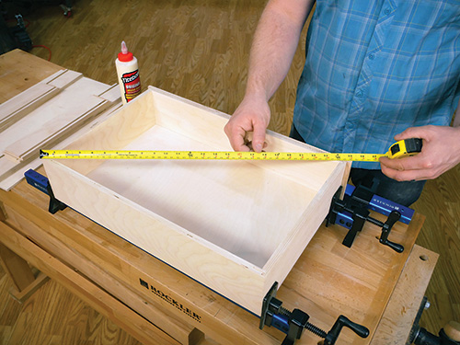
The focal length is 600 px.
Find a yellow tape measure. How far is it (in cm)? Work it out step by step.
Pixel: (227, 155)
Edge pixels: (40, 155), (420, 150)
Span in pixels = sqrt((420 - 40)**2 + (155 - 150)**2) = 380 px
Real span ~ 75.7 cm
Depth = focal length * real span / span in pixels = 600 * 75.7 / 380 = 119.5 cm
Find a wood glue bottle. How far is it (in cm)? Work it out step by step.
Pixel: (128, 74)
Edge pixels: (123, 40), (131, 99)
Span in pixels = sqrt((131 - 123)**2 + (99 - 40)**2) = 60 px
Real span ~ 13.6 cm
Depth = focal length * real span / span in pixels = 600 * 13.6 / 60 = 136.0 cm
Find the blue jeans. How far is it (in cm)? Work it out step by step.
Pixel: (383, 180)
Edge pixels: (289, 135), (417, 199)
Span in pixels = sqrt((417 - 289)**2 + (199 - 135)**2) = 143 px
Real span ~ 33.5 cm
Depth = focal length * real span / span in pixels = 600 * 33.5 / 143 = 140.6 cm
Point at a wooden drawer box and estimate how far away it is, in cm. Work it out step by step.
Pixel: (201, 195)
Edge pixels: (43, 162), (311, 234)
Span in pixels = sqrt((311 - 43)**2 + (234 - 162)**2) = 278 px
Real span ~ 55.0 cm
Depth = focal length * real span / span in pixels = 600 * 55.0 / 278 = 118.7 cm
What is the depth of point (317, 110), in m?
1.366
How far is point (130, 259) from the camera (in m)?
1.155
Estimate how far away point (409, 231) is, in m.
1.223
